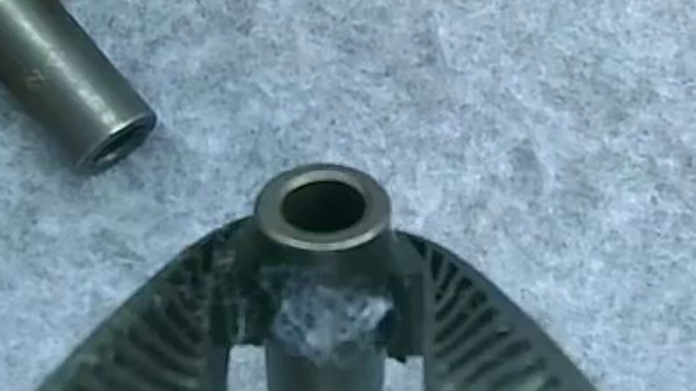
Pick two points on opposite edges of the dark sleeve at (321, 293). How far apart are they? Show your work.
Actual size ≈ 2.4 cm
Endpoints: (250, 309), (420, 273)
Size in the image = sqrt((420 - 250)^2 + (309 - 273)^2) = 174 px
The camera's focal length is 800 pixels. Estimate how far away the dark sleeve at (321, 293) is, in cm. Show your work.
Depth = focal length * actual size / size in the image = 800 * 2.4 / 174 = 11.0 cm
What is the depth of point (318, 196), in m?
0.11
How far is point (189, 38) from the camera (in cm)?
16.1
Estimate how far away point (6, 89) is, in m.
0.16
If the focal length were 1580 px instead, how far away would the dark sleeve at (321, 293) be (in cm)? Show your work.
Depth = focal length * actual size / size in the image = 1580 * 2.4 / 174 = 21.8 cm
